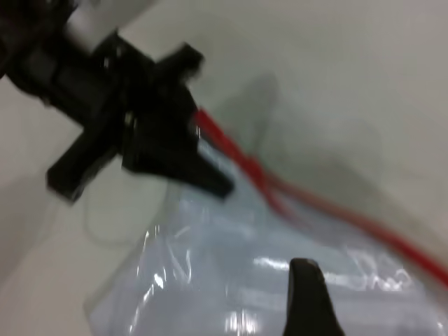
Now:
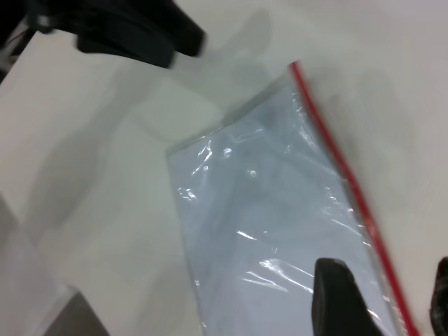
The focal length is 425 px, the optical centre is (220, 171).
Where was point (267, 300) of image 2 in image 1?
out of view
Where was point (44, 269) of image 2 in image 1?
out of view
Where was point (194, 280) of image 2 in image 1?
out of view
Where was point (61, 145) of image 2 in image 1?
out of view
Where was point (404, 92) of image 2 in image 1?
out of view
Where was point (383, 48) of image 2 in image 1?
[445, 42]
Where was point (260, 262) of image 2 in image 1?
out of view
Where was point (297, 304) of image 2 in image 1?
out of view
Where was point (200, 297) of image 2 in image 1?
out of view
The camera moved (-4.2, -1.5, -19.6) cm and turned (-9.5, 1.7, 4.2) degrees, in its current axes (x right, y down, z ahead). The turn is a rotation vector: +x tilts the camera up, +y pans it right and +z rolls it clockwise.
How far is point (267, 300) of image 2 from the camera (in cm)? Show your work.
In image 1: out of view, so can't triangulate
Estimated depth ≈ 48.5 cm
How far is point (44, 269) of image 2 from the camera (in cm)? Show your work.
In image 1: out of view, so can't triangulate
Estimated depth ≈ 65.3 cm
